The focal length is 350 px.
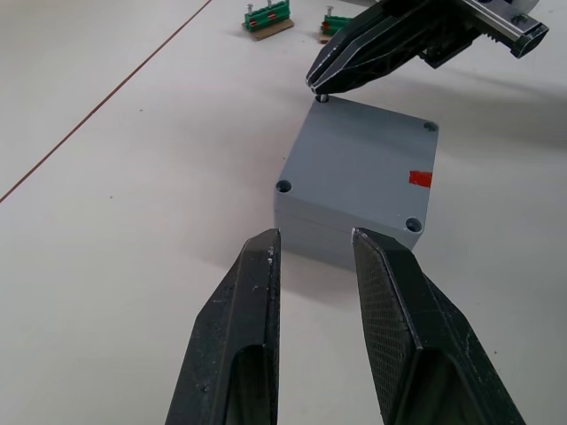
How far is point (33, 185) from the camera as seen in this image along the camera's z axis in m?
0.236

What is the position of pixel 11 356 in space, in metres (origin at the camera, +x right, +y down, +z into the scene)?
(-0.143, 0.076, 0.179)

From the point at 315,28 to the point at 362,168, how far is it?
0.738 feet

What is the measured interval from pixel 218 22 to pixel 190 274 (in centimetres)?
26.7

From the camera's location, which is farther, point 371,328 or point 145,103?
point 145,103

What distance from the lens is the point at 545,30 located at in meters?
0.157

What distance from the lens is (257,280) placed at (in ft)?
0.224

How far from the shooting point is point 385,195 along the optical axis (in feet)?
0.549

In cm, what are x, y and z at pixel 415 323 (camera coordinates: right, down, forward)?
(2.3, 2.0, 6.1)

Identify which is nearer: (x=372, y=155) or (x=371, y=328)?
(x=371, y=328)

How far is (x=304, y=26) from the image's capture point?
0.340 m

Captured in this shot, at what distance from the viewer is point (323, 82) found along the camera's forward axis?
0.611 ft

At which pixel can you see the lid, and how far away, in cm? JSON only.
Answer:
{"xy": [359, 163], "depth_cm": 17.7}

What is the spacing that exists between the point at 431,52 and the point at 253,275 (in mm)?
183

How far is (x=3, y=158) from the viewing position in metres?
0.249

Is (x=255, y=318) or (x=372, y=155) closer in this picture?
(x=255, y=318)

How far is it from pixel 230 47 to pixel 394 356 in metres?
0.322

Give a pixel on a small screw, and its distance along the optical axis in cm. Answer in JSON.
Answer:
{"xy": [325, 98], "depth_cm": 19.5}

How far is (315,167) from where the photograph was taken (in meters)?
0.174
